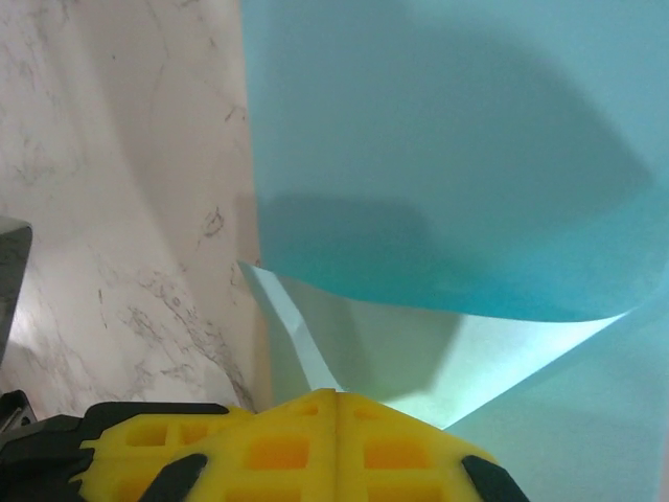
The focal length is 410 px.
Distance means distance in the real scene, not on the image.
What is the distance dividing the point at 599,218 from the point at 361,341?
6.0 centimetres

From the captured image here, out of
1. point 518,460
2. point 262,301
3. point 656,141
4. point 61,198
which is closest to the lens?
point 656,141

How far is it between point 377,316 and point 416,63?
2.25 inches

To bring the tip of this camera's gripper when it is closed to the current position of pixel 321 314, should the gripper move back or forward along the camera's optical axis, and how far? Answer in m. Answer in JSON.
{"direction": "forward", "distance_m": 0.020}

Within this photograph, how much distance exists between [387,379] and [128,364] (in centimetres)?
16.1

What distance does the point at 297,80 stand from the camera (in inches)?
4.17

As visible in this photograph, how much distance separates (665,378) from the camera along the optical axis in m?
0.066

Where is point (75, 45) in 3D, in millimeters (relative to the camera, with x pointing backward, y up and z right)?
(-187, 96, -118)

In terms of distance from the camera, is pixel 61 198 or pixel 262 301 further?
pixel 61 198

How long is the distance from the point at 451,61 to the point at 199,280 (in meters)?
0.113

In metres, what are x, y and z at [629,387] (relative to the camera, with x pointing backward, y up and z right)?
(-0.070, -0.023, 0.051)

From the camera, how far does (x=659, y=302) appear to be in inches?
2.57

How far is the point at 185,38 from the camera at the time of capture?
133 mm

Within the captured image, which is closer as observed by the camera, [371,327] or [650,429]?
[650,429]

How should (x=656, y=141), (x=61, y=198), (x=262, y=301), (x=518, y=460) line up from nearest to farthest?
(x=656, y=141), (x=518, y=460), (x=262, y=301), (x=61, y=198)

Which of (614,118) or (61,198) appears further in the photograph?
(61,198)

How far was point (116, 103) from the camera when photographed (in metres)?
0.171

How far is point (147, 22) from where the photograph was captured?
0.146 m

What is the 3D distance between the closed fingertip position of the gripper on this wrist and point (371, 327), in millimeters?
22

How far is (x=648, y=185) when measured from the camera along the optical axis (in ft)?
0.209

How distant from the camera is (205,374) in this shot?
0.525ft

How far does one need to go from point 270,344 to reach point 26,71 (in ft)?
0.752

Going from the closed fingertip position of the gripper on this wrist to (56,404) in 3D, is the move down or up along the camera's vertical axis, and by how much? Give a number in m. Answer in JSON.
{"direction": "down", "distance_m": 0.077}

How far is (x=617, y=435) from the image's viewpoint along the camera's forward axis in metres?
0.072

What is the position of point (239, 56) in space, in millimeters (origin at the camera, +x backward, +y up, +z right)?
(-118, 57, -27)

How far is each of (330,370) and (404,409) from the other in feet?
0.077

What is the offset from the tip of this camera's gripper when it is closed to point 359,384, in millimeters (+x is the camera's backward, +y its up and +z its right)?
(-15, 2, 6)
